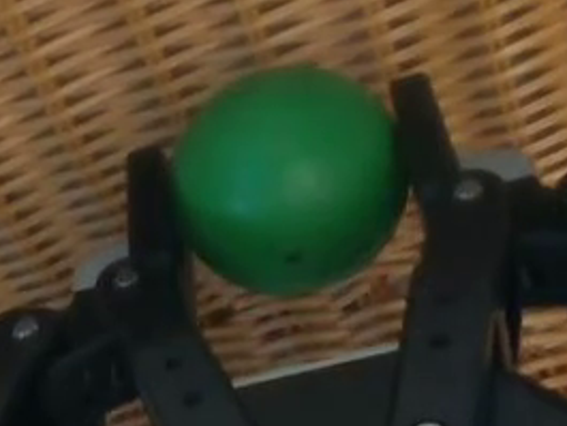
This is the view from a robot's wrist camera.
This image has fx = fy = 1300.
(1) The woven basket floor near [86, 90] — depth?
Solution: 31.3 cm
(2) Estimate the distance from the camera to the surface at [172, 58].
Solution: 30.9 cm
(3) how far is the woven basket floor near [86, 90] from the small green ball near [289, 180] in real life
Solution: 11.6 cm
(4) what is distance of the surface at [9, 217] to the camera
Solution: 32.9 cm
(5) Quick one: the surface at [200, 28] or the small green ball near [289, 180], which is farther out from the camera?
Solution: the surface at [200, 28]
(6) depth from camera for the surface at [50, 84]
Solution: 31.0 cm
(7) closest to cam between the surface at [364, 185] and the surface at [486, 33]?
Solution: the surface at [364, 185]
